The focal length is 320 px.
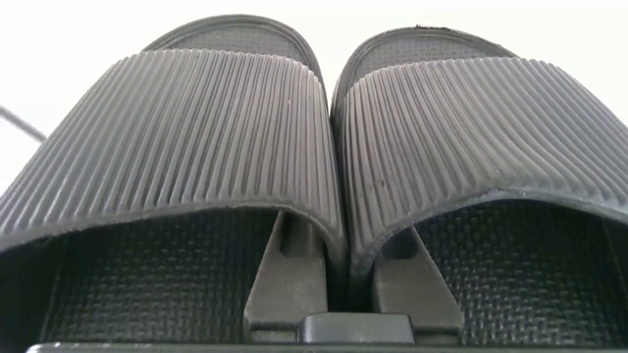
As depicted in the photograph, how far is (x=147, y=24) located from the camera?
11.71 inches

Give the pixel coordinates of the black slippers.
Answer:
(196, 127)

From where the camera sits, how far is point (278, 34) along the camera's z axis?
0.425 ft

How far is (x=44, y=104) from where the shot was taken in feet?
0.922
